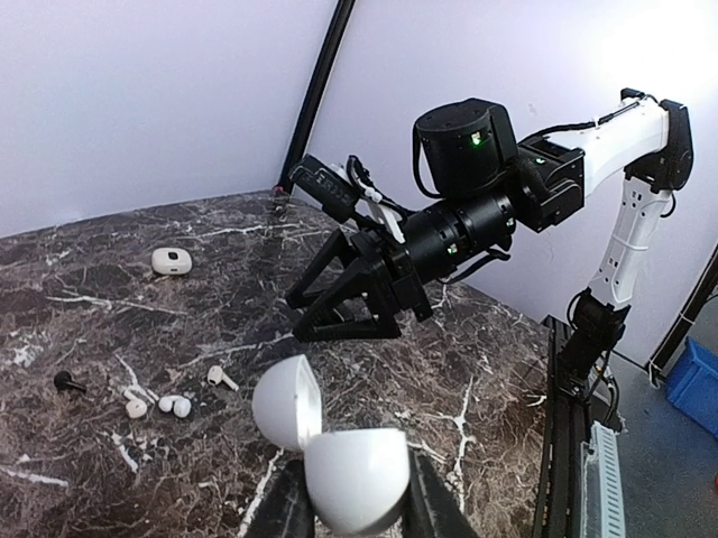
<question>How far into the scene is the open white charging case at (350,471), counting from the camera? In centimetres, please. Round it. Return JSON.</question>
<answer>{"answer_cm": 7}</answer>
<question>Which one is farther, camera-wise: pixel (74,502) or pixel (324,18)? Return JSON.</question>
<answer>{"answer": "pixel (324,18)"}</answer>
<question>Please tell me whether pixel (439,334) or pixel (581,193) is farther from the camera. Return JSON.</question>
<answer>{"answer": "pixel (439,334)"}</answer>
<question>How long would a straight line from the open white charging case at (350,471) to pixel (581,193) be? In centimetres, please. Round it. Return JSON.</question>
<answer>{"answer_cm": 32}</answer>
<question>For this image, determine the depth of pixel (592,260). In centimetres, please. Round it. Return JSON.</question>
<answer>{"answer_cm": 70}</answer>
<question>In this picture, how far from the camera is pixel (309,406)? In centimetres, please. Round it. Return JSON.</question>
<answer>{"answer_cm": 9}</answer>
